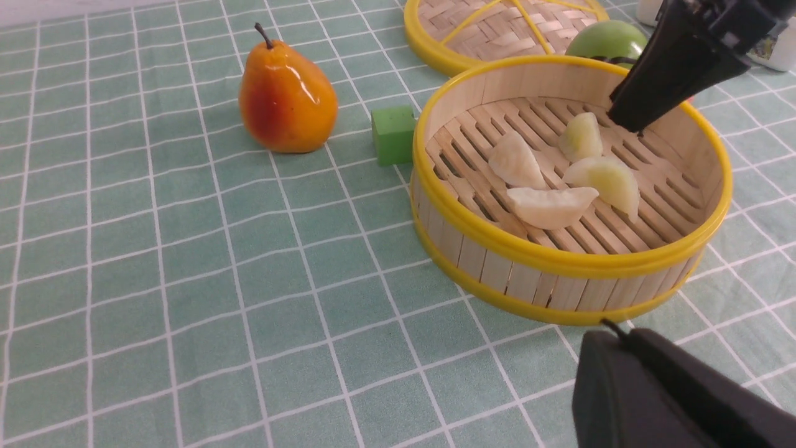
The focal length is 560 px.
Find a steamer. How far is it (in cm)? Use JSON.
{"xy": [559, 258], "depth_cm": 32.5}
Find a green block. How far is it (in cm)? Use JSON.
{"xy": [393, 134], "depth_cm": 45.5}
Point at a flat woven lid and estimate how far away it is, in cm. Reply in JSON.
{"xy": [498, 28], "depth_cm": 58.1}
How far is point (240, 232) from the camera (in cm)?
42.5
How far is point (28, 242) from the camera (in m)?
0.41
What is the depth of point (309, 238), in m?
0.42
